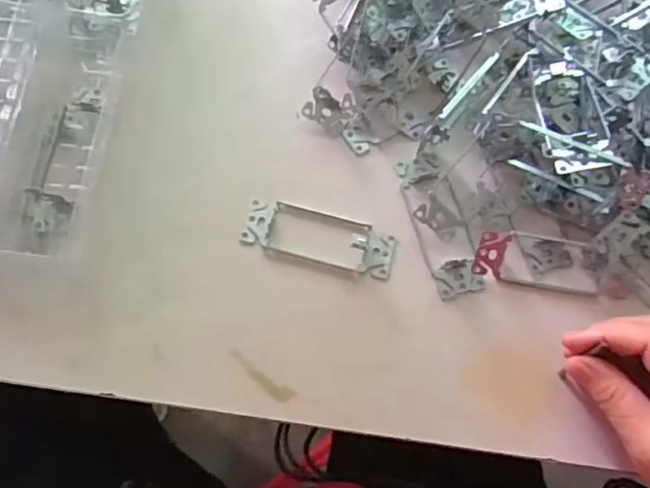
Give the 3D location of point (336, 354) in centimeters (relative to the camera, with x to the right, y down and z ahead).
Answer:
(0.8, 7.3, 36.8)

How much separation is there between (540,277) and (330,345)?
0.508ft

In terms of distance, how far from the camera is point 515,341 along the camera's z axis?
0.379 m

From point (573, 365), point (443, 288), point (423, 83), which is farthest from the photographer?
point (423, 83)

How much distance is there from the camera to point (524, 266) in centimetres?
38.7

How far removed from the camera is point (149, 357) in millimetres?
361

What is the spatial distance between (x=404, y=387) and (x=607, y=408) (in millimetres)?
120

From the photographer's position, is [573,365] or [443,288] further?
[443,288]

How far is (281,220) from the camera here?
15.46 inches

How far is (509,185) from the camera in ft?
1.310

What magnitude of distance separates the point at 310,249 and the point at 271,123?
10.1 cm

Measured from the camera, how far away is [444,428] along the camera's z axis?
14.05 inches

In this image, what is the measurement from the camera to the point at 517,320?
38.3 cm

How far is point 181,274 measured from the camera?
0.375 metres

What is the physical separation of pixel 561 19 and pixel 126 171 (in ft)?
1.079

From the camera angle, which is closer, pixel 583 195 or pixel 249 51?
pixel 583 195

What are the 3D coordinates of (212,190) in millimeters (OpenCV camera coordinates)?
(-80, -39, 393)

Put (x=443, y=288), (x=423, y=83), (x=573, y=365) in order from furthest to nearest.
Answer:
1. (x=423, y=83)
2. (x=443, y=288)
3. (x=573, y=365)

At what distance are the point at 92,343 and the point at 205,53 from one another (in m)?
0.222

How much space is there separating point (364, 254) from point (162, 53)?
20.8 cm

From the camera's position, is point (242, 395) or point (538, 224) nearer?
point (242, 395)

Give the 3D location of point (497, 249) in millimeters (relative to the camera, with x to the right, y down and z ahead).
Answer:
(116, 4, 374)

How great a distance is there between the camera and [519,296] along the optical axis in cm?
38.6
